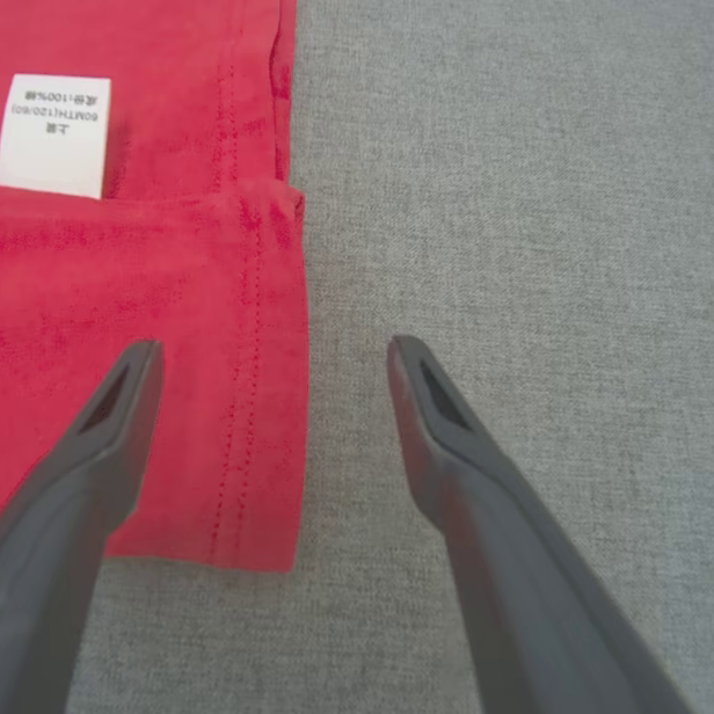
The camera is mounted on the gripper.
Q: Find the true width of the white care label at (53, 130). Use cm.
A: Around 2.9 cm across.
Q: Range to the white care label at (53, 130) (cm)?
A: 15.7 cm or so.
